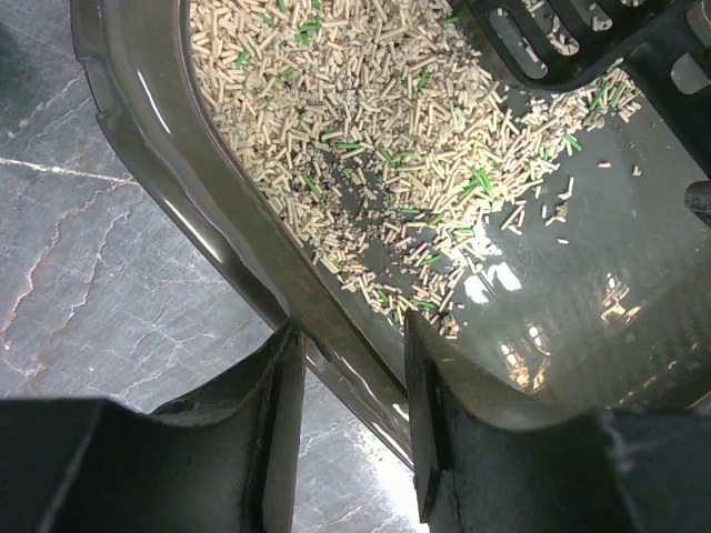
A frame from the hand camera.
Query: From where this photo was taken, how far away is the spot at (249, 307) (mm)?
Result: Approx. 217 millimeters
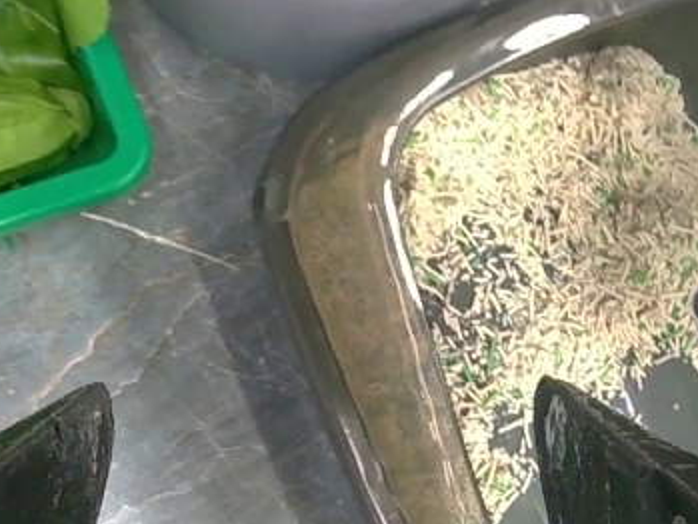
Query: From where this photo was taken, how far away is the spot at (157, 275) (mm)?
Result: Approx. 334 millimeters
